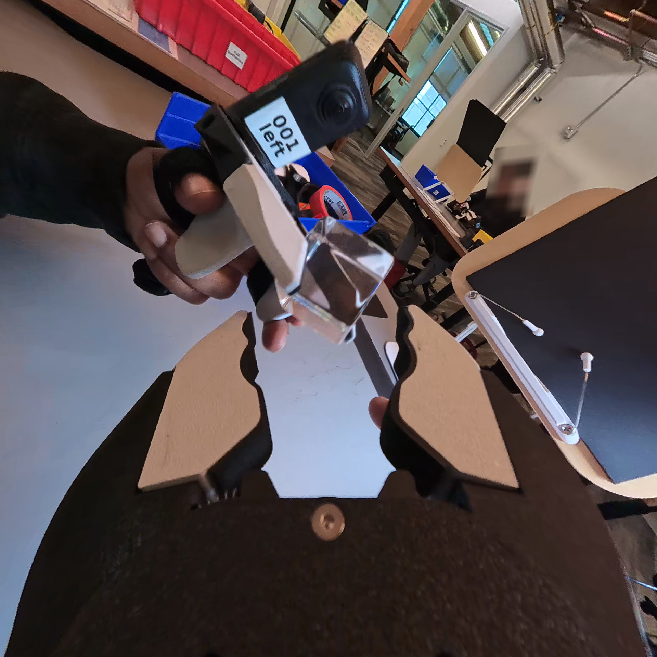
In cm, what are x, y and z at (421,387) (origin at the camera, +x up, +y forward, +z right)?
(-1.8, 8.2, 2.8)

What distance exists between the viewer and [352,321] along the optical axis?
0.114 m

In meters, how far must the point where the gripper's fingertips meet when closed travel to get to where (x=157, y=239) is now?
0.106

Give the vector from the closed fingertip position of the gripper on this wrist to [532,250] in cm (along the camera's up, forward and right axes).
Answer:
(10.1, 24.3, 28.7)

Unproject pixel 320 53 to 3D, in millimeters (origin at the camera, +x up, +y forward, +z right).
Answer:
(164, 164, -5)

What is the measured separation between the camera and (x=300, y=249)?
0.104 metres

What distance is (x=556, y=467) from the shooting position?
6.2 cm

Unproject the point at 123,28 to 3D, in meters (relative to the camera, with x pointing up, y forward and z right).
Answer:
(0.513, 0.471, -0.350)

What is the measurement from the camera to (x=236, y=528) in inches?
1.91

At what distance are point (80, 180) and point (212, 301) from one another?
15.6cm

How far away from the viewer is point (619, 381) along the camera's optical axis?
301 millimetres

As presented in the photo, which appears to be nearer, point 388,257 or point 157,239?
point 388,257

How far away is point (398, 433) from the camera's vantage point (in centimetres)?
7.1

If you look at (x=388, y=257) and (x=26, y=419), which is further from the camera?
(x=26, y=419)

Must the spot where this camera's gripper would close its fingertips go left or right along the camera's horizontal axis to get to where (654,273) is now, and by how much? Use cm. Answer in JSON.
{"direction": "right", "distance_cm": 37.6}

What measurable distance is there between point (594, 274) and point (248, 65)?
810mm

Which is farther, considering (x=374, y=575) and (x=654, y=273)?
(x=654, y=273)

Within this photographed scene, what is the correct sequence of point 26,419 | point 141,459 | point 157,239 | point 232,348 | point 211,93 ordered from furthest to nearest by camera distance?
point 211,93
point 26,419
point 157,239
point 232,348
point 141,459

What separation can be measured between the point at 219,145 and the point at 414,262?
3565mm

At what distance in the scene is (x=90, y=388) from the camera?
0.206 metres

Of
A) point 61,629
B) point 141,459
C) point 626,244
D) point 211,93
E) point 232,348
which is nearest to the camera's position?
point 61,629

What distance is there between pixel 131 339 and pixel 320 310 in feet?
0.707

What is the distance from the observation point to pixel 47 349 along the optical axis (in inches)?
8.01

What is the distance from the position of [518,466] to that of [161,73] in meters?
0.808

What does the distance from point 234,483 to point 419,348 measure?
70mm

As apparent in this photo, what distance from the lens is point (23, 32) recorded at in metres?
0.393

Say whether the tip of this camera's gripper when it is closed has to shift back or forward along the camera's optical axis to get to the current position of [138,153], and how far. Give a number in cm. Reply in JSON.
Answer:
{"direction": "forward", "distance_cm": 2.9}
